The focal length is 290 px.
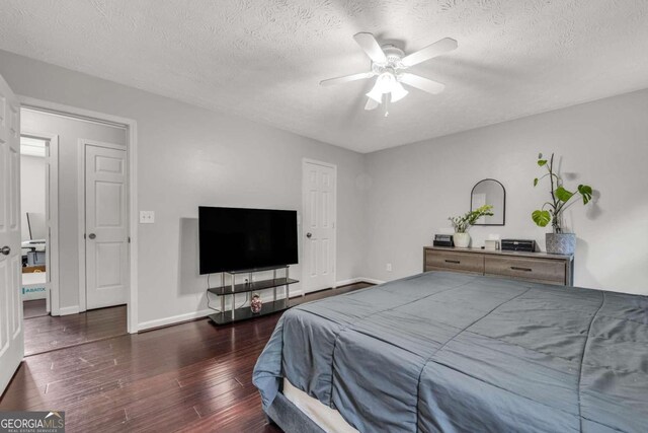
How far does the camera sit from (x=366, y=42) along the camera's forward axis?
170cm

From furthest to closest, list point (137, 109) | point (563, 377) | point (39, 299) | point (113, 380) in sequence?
point (39, 299) > point (137, 109) > point (113, 380) > point (563, 377)

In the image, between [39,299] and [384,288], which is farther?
[39,299]

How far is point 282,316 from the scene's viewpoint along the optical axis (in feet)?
5.23

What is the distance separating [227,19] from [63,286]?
350cm

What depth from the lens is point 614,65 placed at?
7.59ft

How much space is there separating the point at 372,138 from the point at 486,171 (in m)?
1.60

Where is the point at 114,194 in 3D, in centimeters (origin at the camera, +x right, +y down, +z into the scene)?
(-271, -29, 379)

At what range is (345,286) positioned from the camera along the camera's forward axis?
4.89 metres

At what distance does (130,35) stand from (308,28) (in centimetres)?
123

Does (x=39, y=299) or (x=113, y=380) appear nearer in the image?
(x=113, y=380)

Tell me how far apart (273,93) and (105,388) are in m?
2.69

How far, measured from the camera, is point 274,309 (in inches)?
138

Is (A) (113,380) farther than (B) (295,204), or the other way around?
(B) (295,204)

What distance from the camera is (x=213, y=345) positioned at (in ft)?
8.54

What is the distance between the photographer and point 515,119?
11.5 feet

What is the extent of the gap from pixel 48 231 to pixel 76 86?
6.01 feet

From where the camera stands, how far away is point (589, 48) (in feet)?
6.80

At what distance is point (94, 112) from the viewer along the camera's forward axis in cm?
261

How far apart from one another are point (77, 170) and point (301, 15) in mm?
3378

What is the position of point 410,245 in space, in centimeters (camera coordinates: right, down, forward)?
(135, 46, 455)

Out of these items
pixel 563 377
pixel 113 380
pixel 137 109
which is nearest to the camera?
pixel 563 377

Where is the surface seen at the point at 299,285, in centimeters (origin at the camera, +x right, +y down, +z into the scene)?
(-36, 99, 421)
